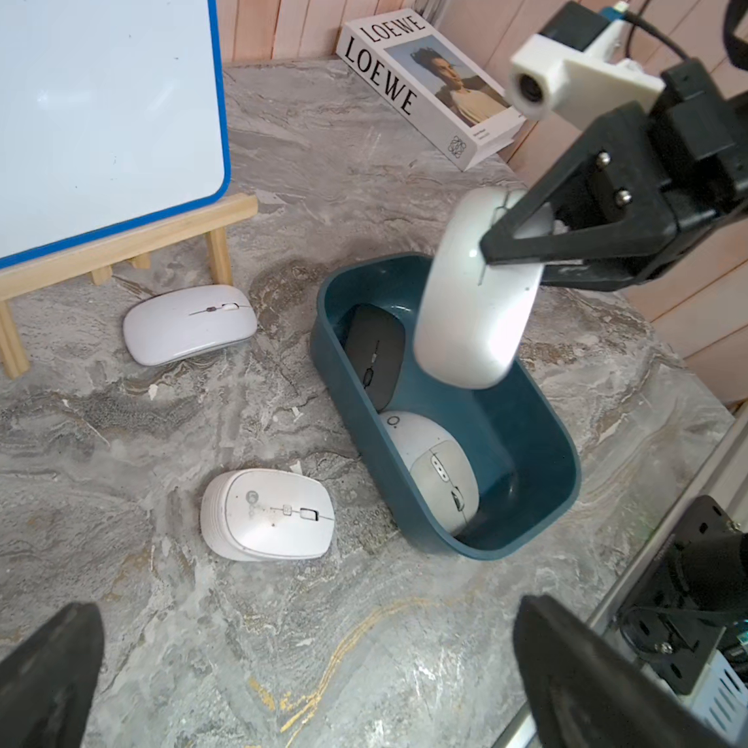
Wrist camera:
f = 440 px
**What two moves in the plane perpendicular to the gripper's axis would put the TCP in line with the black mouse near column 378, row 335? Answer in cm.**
right by 6.5 centimetres, then down by 7.6 centimetres

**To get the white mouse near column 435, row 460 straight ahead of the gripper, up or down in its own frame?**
down

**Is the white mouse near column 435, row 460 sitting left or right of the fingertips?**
right

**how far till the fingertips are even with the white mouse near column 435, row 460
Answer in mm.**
214 millimetres

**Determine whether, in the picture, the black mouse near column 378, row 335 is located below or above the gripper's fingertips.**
above

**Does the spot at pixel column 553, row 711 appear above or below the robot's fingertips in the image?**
below

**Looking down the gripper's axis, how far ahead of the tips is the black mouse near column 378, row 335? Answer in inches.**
12.4 inches

